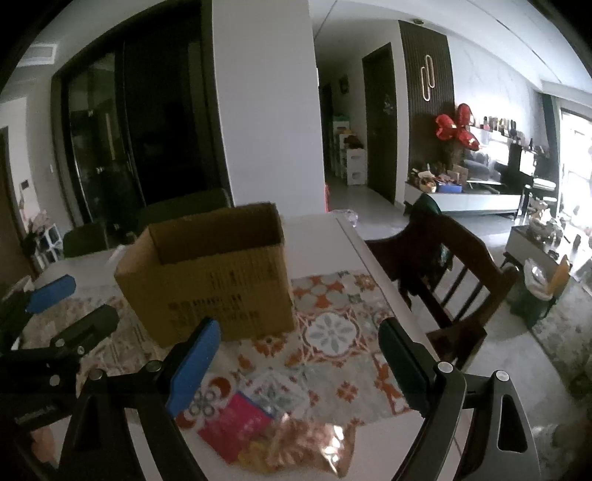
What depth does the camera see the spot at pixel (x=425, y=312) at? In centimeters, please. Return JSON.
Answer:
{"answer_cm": 51.1}
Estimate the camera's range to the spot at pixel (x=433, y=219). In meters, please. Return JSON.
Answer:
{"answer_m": 0.500}
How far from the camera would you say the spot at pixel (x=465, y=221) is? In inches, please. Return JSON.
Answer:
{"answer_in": 81.6}
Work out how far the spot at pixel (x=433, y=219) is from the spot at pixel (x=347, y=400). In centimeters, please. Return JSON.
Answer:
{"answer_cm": 47.1}
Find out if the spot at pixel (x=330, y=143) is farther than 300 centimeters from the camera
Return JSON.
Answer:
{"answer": true}
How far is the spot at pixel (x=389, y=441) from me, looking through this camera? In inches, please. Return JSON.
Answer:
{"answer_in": 6.7}
